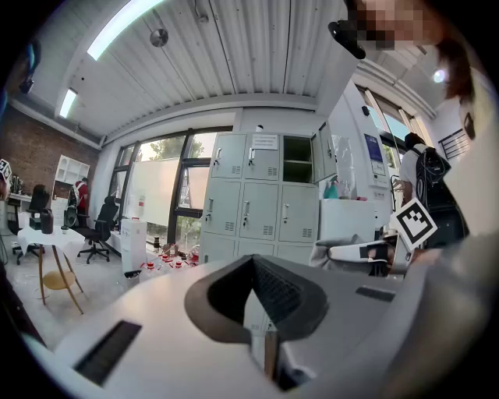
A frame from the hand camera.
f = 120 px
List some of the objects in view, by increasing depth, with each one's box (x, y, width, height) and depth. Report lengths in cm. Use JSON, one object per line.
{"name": "gray cloth", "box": [309, 235, 63, 39], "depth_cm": 19.2}
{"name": "gray metal locker", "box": [319, 122, 18, 56], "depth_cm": 68.1}
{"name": "white cabinet", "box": [277, 245, 35, 20], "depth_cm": 79.5}
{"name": "gray metal locker", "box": [279, 185, 39, 57], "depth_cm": 83.2}
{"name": "gray metal locker", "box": [238, 241, 36, 15], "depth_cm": 83.8}
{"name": "gray metal locker", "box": [201, 233, 34, 30], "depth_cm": 86.0}
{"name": "gray metal locker", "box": [239, 182, 40, 58], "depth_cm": 87.5}
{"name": "gray metal locker", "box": [203, 179, 38, 57], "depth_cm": 89.1}
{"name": "gray metal locker", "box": [243, 135, 37, 46], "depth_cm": 91.9}
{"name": "gray metal locker", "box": [211, 133, 35, 45], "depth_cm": 95.3}

